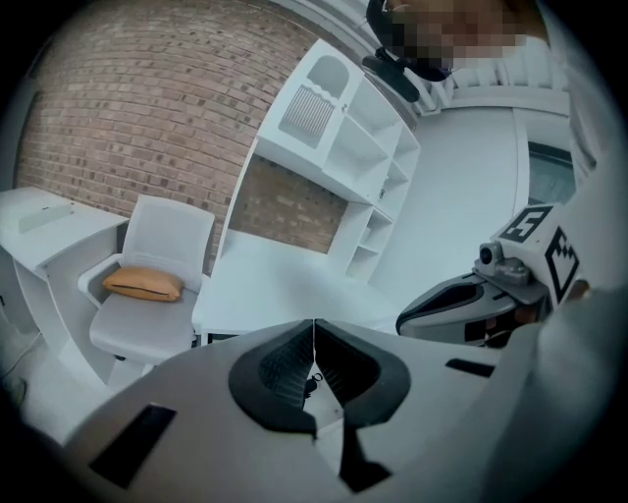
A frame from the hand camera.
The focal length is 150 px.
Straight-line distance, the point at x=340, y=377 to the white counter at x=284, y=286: fifty-one centimetres.
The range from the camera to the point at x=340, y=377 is seven centimetres.
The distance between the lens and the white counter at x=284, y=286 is fifty-six centimetres.
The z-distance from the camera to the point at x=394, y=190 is ninety-eight centimetres.
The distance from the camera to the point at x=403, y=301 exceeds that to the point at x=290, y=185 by twenty-two centimetres.
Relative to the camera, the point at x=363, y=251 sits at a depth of one hundred eleven centimetres.
